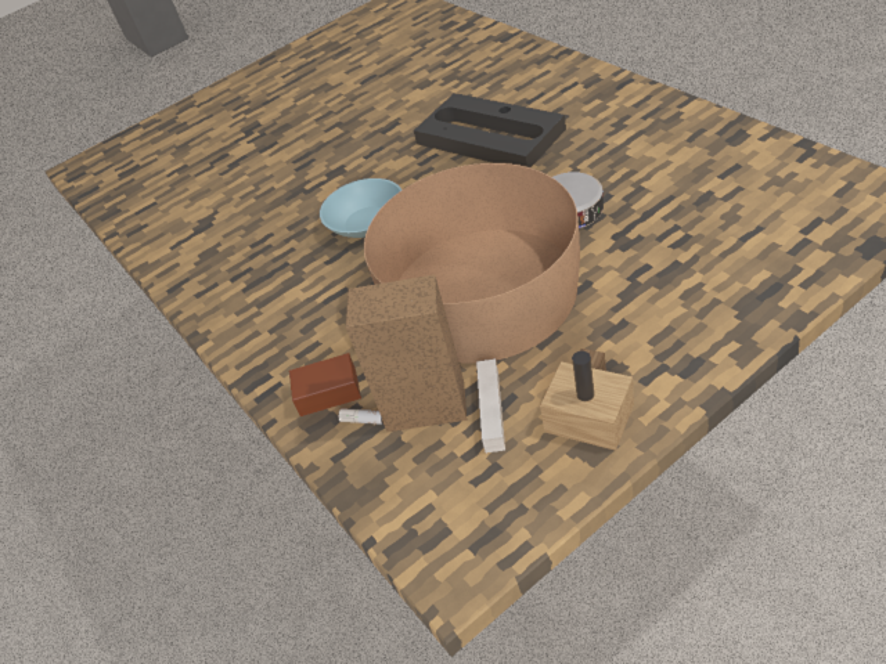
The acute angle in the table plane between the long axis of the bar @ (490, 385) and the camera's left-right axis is 89 degrees.
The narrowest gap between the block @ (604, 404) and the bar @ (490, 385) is 42 mm.
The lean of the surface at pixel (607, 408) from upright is 90 degrees.
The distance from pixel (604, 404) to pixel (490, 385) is 131 mm.
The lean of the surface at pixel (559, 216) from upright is 4 degrees.
